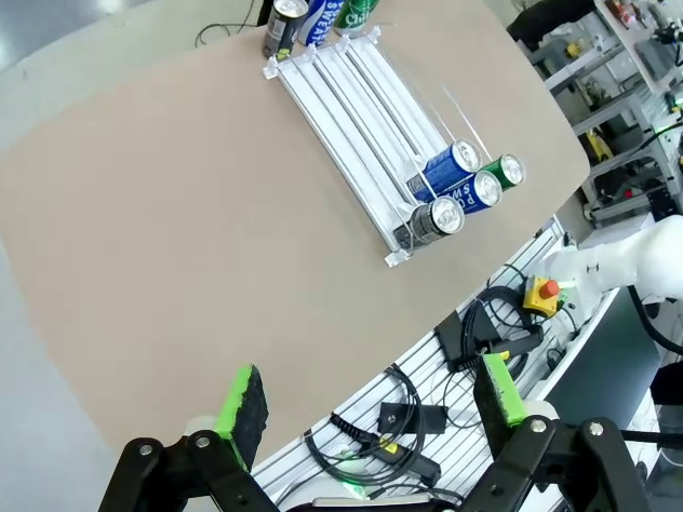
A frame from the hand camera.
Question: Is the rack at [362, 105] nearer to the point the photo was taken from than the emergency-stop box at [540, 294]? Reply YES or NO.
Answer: YES

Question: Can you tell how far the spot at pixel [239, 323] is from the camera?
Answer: 0.509 m

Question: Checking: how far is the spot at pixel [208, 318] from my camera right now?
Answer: 0.495 m

